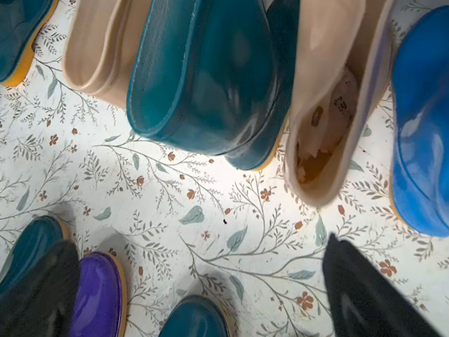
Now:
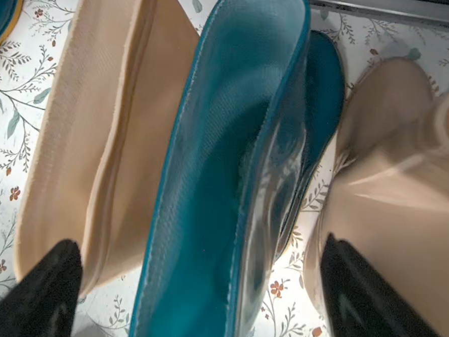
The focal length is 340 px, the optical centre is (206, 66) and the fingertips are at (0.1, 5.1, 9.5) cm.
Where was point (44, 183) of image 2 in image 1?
[77, 44]
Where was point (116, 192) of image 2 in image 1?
[124, 41]
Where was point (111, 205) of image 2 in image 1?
[120, 47]
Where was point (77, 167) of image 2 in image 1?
[98, 29]
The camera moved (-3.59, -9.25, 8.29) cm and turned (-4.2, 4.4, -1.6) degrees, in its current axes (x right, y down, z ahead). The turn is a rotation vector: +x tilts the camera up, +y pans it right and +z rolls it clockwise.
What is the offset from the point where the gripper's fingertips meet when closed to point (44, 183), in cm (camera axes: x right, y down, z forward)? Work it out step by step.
Same point in image 1: (77, 44)
Lens distortion: small
Without the rotation = (77, 44) rotated by (4.2, -4.4, 1.6) degrees = (46, 14)
Parallax in y = 14 - 183 = -169 px
Pixels from centre = 14 - 66 = -52 px
Depth = (focal length * move down - pixels from centre * move ahead) / parallax = (340 * (-9.25) - (-52) * 8.29) / (-169) = (-3145 - (-431.08)) / (-169) = -2713.92 / (-169) = 16.1 cm
Right of the camera ≈ -7.6 cm
Down from the camera ≈ 5.1 cm
From the fingertips = (right, down, depth) - fingertips = (-7.6, 5.1, 16.1) - (0.1, 5.1, 9.5) = (-7.7, 0.0, 6.6) cm
Would closing now pinch that exact spot? no
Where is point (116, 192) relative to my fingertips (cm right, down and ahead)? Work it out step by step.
Same point in image 1: (124, 41)
Lens distortion: small
Without the rotation = (124, 41) rotated by (4.2, -4.4, 1.6) degrees = (96, 12)
Parallax in y = 12 - 192 = -180 px
Pixels from centre = 12 - 66 = -54 px
Depth = (focal length * move down - pixels from centre * move ahead) / parallax = (340 * (-9.25) - (-54) * 8.29) / (-180) = (-3145 - (-447.66)) / (-180) = -2697.34 / (-180) = 15.0 cm
Right of the camera ≈ -3.9 cm
Down from the camera ≈ 5.2 cm
From the fingertips = (right, down, depth) - fingertips = (-3.9, 5.2, 15.0) - (0.1, 5.1, 9.5) = (-4.0, 0.1, 5.5) cm
Would closing now pinch that exact spot? no
